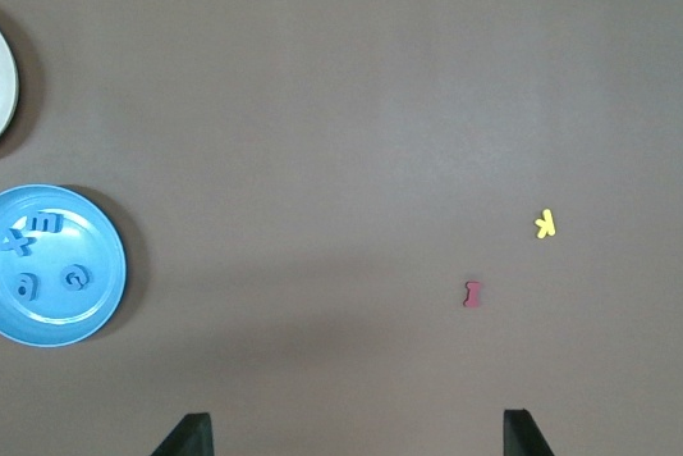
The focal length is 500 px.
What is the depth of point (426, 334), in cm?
63.3
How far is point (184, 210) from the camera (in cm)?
61.4
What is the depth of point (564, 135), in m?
0.615
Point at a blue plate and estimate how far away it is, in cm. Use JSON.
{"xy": [51, 254], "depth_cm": 61.0}
